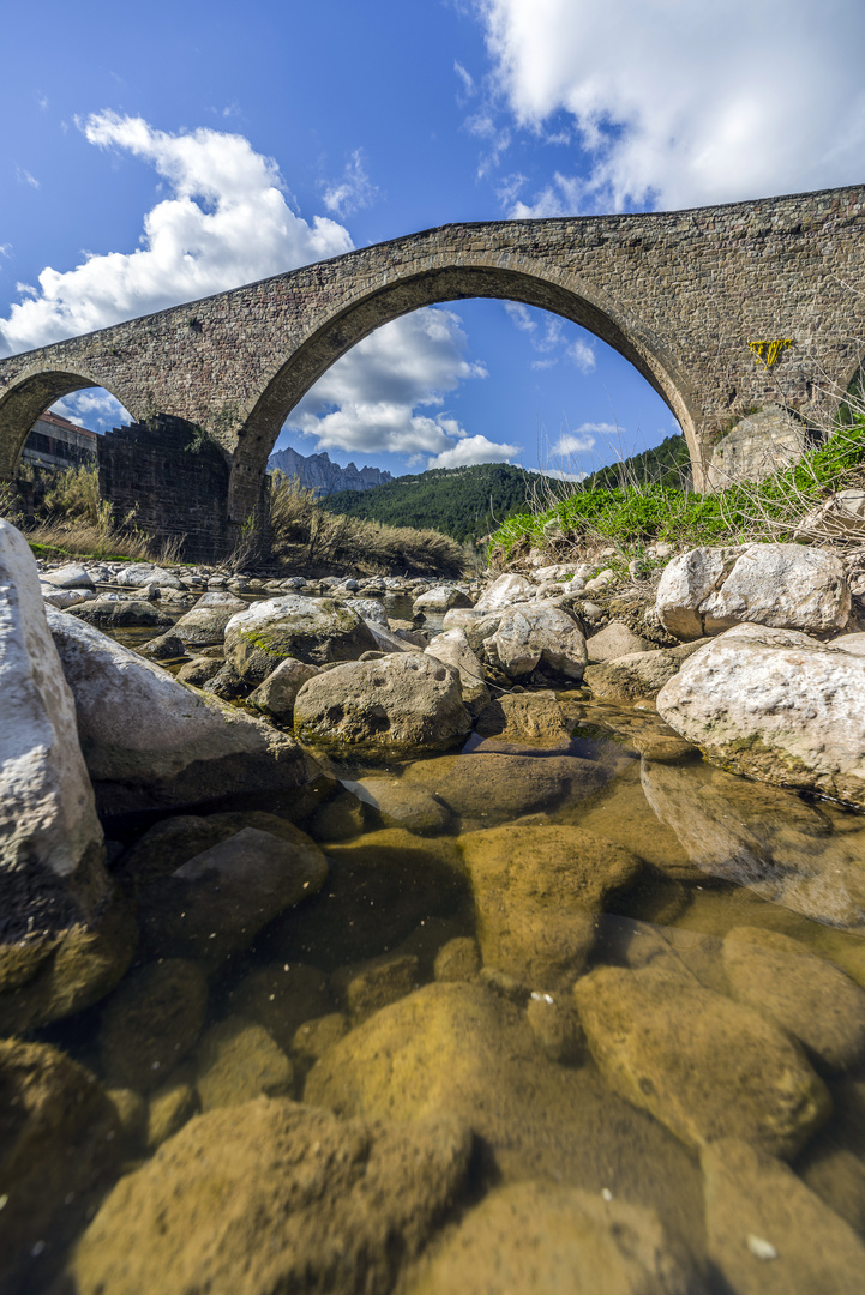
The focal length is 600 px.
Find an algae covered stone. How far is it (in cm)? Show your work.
Pixel: (698, 1059)
Opposite edges: (574, 987), (817, 1127)
Span in the image = sqrt((817 - 574)^2 + (1127 - 987)^2) = 280 px
Physical span ≈ 30.7 cm
Depth = focal length * physical span / span in the image = 600 * 30.7 / 280 = 65.8 cm
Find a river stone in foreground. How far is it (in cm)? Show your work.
Pixel: (164, 730)
Opposite edges: (48, 621), (299, 785)
Span in the image = sqrt((299 - 48)^2 + (785 - 621)^2) = 300 px
Physical span ≈ 52.1 cm
Depth = focal length * physical span / span in the image = 600 * 52.1 / 300 = 104.2 cm
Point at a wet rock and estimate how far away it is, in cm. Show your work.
Pixel: (506, 1100)
Opposite edges: (355, 1030), (697, 1188)
Span in the image = sqrt((697 - 355)^2 + (1188 - 1030)^2) = 377 px
Physical span ≈ 39.7 cm
Depth = focal length * physical span / span in the image = 600 * 39.7 / 377 = 63.2 cm
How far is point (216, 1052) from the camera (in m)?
0.661
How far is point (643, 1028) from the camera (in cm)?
68.5
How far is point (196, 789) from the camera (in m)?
1.049
